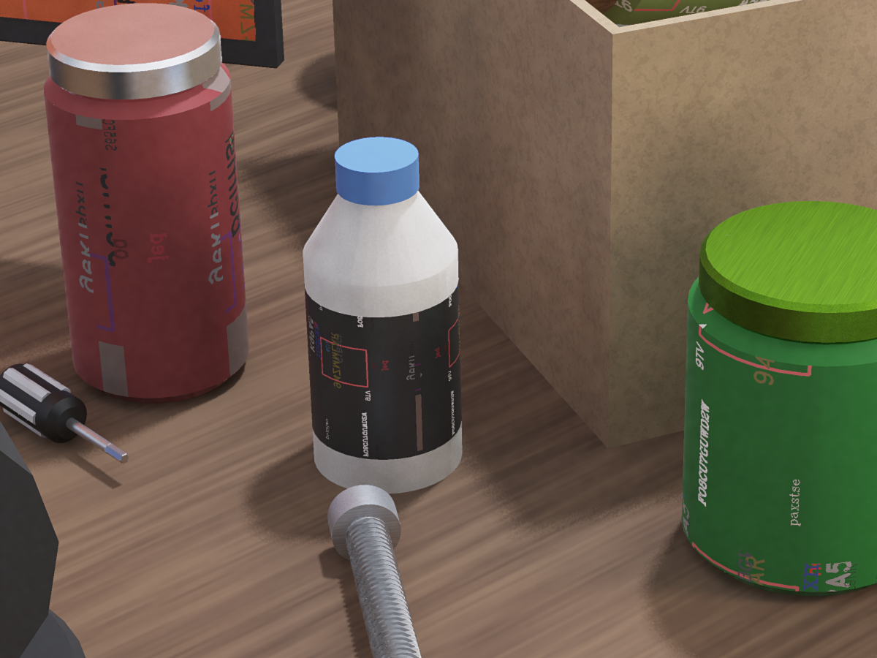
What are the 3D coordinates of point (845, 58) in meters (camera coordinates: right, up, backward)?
(0.149, 0.099, -0.917)

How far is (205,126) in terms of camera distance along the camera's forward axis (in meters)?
0.94

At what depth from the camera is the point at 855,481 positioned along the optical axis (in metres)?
0.84

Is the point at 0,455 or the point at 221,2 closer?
the point at 0,455

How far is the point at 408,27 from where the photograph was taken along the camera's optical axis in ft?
3.52

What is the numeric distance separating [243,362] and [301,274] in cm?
9.0

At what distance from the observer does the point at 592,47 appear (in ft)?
2.93

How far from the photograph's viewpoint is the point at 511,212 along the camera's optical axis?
1.00 m

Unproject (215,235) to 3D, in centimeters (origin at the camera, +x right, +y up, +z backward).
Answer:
(-8.6, 3.6, -96.6)

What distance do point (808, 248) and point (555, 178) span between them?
0.444 ft

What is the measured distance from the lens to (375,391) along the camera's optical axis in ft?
2.99

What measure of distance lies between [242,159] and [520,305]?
0.758ft

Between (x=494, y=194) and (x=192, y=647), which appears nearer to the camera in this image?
(x=192, y=647)

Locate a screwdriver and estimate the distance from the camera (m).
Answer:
(48, 408), 0.958 m

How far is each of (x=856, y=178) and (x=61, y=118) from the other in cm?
30.1

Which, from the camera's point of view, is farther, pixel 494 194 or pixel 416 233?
pixel 494 194

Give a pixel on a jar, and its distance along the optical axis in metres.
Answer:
[147,201], 0.944 metres

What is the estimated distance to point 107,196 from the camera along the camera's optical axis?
94.5 cm

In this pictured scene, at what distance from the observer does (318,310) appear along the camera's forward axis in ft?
2.98
